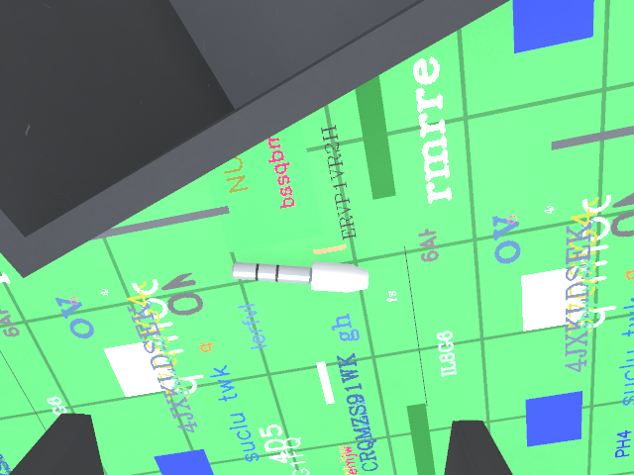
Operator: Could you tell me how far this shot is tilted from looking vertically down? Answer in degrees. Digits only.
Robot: 22
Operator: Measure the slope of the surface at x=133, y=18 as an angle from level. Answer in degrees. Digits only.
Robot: 90
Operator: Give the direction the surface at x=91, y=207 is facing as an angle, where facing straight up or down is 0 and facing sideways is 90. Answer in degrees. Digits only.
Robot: 0
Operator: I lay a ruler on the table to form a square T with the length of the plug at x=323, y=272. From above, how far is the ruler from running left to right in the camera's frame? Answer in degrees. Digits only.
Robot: 86
